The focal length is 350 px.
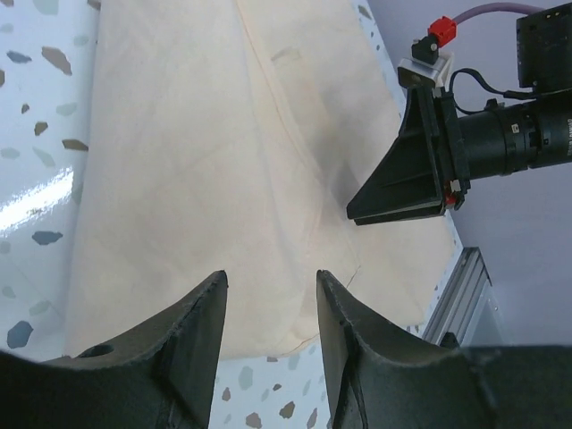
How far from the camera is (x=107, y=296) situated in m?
0.232

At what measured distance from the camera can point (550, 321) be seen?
0.665 metres

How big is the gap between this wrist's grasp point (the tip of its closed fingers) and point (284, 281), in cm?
15.3

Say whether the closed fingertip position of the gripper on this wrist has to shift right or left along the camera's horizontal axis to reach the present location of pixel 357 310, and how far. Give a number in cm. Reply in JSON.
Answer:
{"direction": "right", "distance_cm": 2.7}

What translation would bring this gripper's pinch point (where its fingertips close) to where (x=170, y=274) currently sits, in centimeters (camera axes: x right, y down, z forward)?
(-7.8, 1.6, 10.0)

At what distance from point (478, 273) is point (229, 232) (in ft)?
1.907

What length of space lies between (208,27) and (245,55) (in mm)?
41

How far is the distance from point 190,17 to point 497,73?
0.421 metres

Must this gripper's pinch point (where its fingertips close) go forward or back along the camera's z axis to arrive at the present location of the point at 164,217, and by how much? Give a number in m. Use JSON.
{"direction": "forward", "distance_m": 0.102}

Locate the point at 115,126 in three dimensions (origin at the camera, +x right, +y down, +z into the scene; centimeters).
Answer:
(-12.9, -6.6, 25.2)

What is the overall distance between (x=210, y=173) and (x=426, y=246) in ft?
1.323

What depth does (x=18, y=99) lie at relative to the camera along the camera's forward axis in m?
0.219

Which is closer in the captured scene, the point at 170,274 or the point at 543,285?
the point at 170,274

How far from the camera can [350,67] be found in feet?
1.503

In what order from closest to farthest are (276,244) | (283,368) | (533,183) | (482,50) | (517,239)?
(276,244) → (283,368) → (482,50) → (533,183) → (517,239)

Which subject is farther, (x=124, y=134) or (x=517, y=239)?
(x=517, y=239)

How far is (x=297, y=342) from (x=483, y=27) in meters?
0.475

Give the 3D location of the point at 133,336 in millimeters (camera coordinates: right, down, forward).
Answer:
(-37, 28, 82)

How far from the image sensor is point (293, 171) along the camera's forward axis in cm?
36.6

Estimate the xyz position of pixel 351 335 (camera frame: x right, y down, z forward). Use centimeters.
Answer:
(1.4, 2.7, 8.0)

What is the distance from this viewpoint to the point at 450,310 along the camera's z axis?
23.06 inches

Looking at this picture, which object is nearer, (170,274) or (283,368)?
(170,274)

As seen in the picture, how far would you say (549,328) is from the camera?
67.5 cm

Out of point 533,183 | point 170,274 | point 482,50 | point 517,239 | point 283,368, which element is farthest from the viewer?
point 517,239

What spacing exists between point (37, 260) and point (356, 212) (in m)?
0.238

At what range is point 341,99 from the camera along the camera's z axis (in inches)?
17.27

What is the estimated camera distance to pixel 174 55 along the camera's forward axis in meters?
0.287
